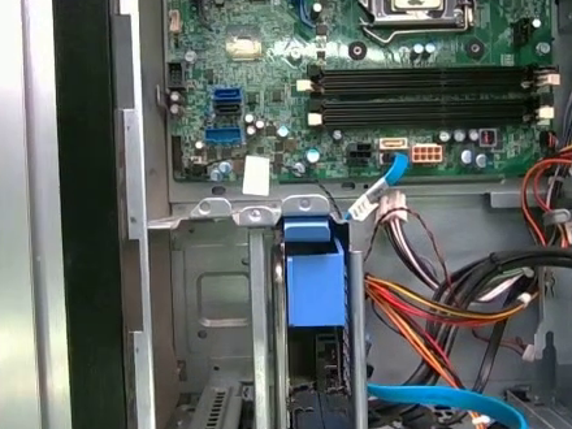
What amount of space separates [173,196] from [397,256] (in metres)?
0.151

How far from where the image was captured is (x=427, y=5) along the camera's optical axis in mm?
321

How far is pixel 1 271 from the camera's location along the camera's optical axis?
0.346m

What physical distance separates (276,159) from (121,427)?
0.635 ft

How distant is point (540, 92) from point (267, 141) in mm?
175

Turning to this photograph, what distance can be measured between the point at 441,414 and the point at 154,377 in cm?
18.0

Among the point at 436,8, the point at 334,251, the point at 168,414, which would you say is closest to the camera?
the point at 334,251

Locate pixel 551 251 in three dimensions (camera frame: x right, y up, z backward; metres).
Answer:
(0.140, -0.020, -0.270)

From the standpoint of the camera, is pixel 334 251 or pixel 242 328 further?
pixel 242 328

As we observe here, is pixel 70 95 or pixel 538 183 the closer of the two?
pixel 70 95

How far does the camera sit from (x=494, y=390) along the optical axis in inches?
13.88

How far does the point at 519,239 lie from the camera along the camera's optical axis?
34.3cm

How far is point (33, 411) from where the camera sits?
350 millimetres

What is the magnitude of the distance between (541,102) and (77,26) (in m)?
0.264

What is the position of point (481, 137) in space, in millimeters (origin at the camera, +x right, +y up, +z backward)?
(123, 49, -323)

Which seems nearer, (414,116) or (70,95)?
(70,95)

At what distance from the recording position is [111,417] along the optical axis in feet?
0.567

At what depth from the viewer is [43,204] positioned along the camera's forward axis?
0.345 meters

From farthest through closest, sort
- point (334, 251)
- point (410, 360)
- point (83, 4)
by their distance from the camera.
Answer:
point (410, 360) → point (334, 251) → point (83, 4)

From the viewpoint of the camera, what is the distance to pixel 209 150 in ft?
1.071

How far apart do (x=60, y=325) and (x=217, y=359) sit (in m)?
0.110

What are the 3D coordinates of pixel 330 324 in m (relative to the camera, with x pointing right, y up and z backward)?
(0.017, -0.041, -0.190)

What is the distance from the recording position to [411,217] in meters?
0.340
